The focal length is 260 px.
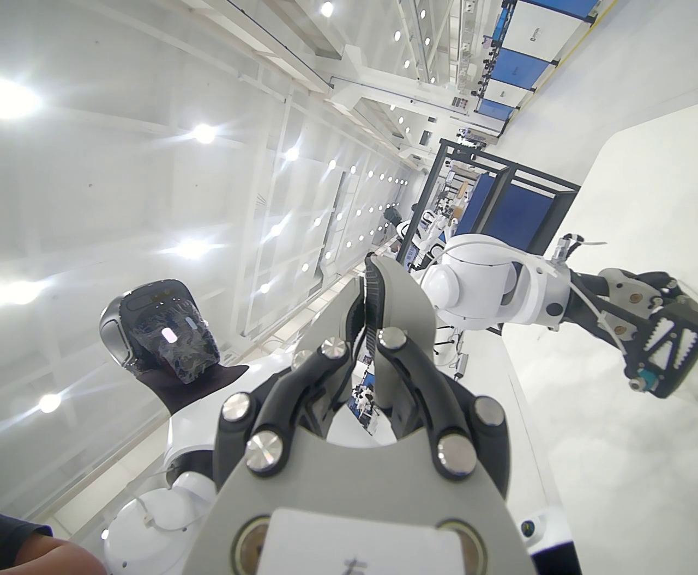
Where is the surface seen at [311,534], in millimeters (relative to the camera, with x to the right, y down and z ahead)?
(-7, 49, 48)

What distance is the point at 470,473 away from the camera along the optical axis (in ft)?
0.183

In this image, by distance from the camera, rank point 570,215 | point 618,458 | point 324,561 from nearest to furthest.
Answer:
point 324,561, point 618,458, point 570,215

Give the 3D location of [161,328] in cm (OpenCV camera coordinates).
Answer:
(-35.7, 9.3, 49.1)

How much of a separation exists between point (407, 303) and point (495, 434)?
4.9 centimetres

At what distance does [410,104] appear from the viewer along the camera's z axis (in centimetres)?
465.0

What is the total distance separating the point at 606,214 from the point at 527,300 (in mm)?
431

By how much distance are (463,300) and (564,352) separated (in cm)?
33.3

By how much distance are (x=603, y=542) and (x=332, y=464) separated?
0.425 metres

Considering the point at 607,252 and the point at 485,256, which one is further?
the point at 607,252

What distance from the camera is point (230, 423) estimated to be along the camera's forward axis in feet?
0.230

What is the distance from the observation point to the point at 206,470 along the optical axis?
0.396m

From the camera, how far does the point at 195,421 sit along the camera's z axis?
0.450 metres

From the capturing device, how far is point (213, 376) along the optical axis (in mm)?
533

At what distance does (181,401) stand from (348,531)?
590mm

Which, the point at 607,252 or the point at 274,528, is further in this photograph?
the point at 607,252

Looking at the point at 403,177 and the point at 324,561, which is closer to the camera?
the point at 324,561

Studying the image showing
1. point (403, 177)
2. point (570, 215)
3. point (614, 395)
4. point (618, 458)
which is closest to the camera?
point (618, 458)

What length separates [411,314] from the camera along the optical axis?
10.0 centimetres

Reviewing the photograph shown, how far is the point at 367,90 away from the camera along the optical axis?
4524 mm

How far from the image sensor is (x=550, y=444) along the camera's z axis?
0.407 m

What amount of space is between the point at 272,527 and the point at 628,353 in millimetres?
297

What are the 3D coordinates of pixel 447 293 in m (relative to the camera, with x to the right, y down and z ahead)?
(0.112, 0.017, 0.296)
